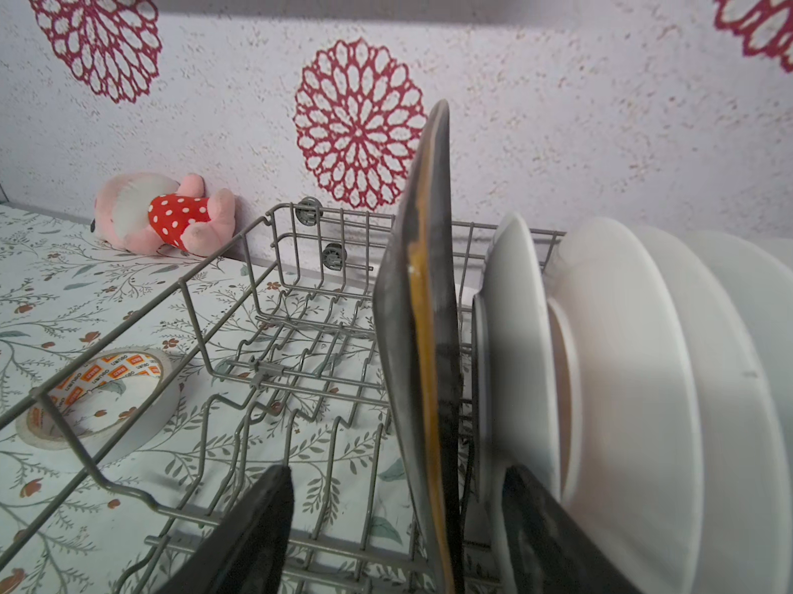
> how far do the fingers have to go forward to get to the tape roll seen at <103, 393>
154 mm
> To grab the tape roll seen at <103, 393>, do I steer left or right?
Left
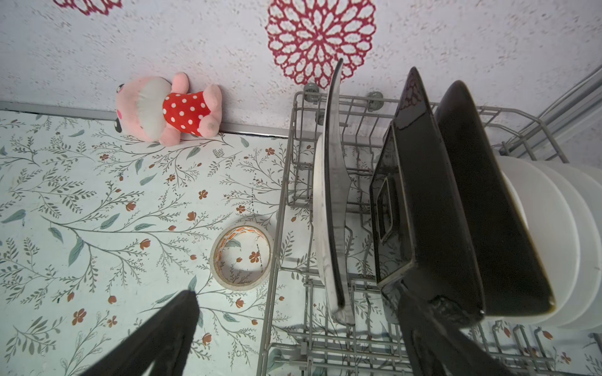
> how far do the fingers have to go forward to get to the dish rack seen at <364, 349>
92 mm
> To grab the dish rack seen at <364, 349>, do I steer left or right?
Right
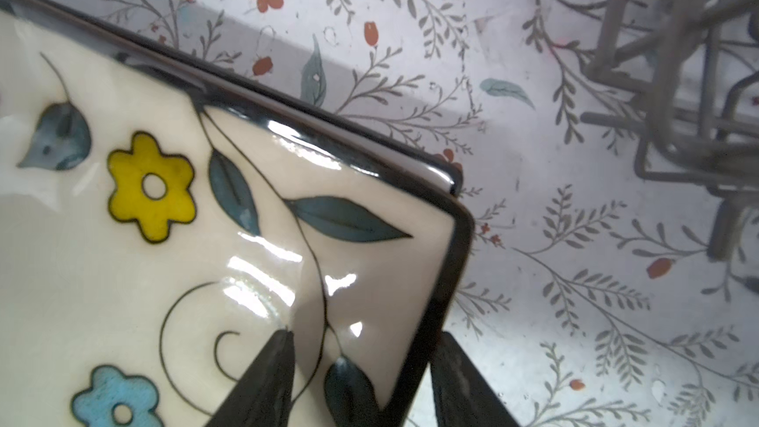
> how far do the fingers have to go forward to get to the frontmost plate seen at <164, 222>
21 mm
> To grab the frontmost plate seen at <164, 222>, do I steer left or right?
Left
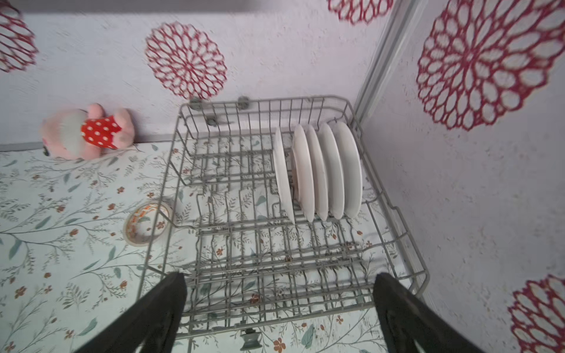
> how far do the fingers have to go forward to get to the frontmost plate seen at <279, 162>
230 mm
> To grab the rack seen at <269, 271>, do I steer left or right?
Left
